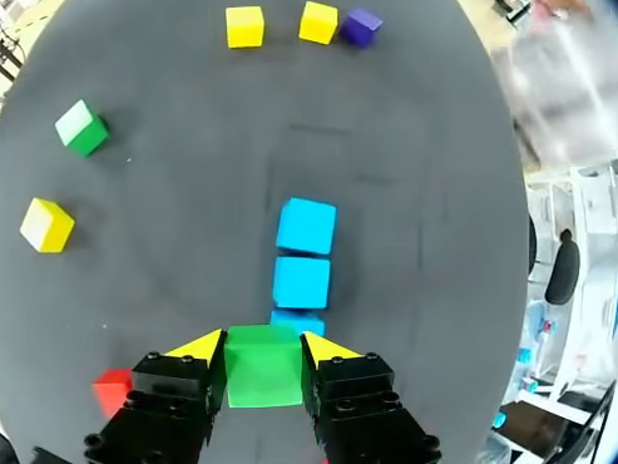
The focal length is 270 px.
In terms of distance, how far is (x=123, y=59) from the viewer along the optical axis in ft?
0.535

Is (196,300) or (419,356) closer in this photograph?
(196,300)

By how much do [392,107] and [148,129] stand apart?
0.210 m

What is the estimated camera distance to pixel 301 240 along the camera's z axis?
0.513 feet

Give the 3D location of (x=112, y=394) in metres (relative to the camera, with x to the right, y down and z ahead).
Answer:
(-0.128, 0.111, 0.116)

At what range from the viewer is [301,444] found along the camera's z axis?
171 millimetres

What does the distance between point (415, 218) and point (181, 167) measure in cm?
18.8

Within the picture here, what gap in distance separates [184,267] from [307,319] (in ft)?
0.293

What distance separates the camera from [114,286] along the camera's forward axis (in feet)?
0.495

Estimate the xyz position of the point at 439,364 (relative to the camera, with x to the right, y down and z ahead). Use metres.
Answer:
(0.128, 0.122, 0.207)

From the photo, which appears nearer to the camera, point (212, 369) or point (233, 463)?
point (212, 369)

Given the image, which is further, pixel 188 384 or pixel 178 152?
pixel 178 152

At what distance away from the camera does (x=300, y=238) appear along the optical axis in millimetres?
156

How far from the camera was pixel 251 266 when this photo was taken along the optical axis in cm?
17.6

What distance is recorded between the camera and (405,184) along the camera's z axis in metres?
0.210

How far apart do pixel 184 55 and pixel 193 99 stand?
0.054 m

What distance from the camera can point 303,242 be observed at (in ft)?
0.514

